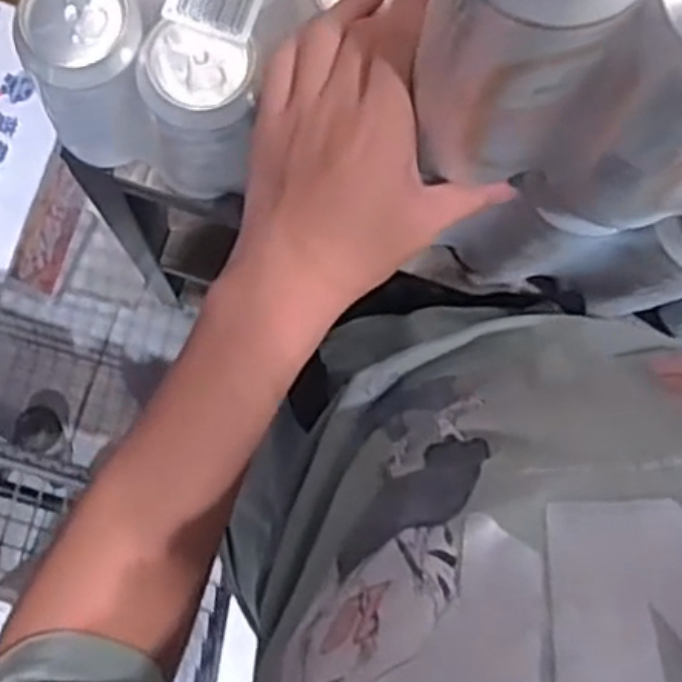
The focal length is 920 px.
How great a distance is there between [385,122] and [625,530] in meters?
0.188

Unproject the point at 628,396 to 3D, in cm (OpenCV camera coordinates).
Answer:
(10.6, 1.9, 36.8)

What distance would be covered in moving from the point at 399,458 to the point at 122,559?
0.123m

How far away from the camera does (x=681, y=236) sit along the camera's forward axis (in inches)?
18.11

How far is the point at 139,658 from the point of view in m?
0.379

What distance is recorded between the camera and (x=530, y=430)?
36.7 centimetres

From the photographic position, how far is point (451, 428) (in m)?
0.381

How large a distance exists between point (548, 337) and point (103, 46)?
0.251m

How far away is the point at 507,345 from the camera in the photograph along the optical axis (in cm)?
43.2

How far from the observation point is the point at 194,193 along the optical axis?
0.571 m

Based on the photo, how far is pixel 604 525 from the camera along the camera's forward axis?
11.85 inches

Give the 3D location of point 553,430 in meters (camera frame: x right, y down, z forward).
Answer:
(0.077, 0.031, 0.361)

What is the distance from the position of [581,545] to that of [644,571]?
0.067 feet

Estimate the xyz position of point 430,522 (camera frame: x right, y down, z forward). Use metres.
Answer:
(0.028, 0.058, 0.319)

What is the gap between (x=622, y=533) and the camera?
0.972ft

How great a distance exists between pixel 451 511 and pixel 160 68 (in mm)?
255

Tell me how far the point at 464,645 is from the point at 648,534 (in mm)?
70

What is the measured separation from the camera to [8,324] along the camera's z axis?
4.713 feet
